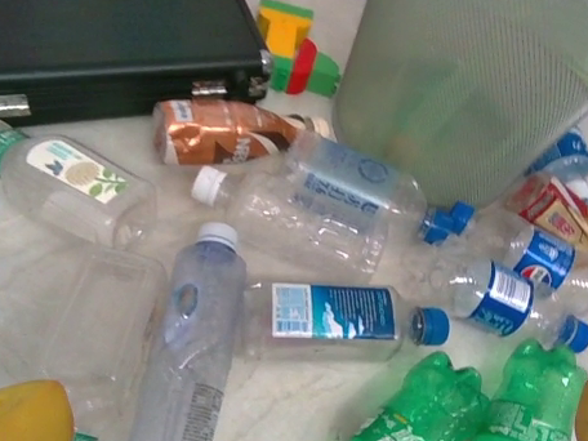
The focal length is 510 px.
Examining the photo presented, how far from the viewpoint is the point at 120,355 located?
324 mm

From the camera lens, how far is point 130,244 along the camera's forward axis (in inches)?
16.23

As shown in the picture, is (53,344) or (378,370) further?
(378,370)

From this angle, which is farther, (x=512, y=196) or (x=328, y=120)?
(x=328, y=120)

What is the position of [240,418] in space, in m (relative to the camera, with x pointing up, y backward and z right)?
(-0.142, -0.364, -0.038)

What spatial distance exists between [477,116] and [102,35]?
329 mm

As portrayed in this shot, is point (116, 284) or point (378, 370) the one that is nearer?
point (116, 284)

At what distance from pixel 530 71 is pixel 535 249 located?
169mm

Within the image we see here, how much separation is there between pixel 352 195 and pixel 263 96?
0.157 meters

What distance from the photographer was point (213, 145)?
438mm

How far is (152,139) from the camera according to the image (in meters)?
0.479

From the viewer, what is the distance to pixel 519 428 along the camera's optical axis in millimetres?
342

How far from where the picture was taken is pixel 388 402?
0.349 meters

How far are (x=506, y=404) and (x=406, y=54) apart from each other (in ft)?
0.899

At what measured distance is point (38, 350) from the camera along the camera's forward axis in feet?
1.184

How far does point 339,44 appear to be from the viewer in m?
0.636

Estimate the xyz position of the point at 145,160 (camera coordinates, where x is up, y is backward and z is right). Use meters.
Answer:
(0.055, -0.467, -0.135)

